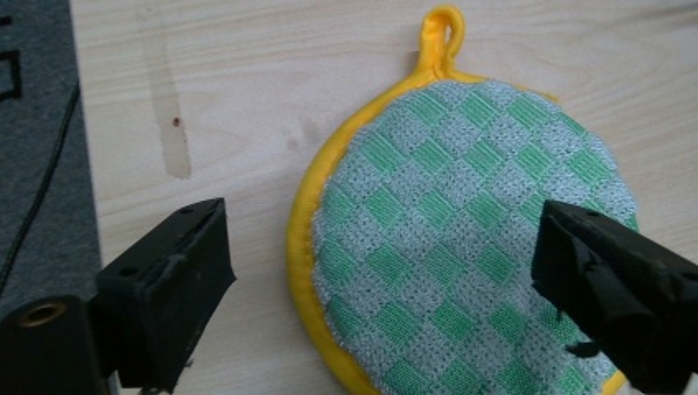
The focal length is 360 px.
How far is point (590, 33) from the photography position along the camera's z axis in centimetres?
15.7

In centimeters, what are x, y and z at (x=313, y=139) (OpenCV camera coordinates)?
(-1.4, -2.3, 14.2)

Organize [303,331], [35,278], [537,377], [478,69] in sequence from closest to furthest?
[537,377] < [303,331] < [478,69] < [35,278]

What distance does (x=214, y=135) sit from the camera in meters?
0.140

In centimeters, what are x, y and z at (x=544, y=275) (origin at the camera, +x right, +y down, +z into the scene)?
(4.6, 1.9, 8.5)

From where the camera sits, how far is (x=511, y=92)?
0.384 feet

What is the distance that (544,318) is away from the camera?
0.101 m

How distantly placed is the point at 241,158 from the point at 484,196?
9.0cm

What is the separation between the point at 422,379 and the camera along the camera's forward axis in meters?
0.099

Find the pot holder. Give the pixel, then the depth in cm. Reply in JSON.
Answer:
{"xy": [461, 239], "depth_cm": 10.5}

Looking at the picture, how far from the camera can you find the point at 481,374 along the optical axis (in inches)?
3.90

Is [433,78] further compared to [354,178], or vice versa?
[433,78]

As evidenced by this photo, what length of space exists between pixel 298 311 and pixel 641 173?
14.7 cm

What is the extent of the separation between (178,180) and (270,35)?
0.232 feet

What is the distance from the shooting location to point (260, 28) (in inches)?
5.91

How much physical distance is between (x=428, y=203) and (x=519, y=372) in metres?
0.053

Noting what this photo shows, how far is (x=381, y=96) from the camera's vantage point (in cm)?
13.4

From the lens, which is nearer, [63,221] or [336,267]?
[336,267]
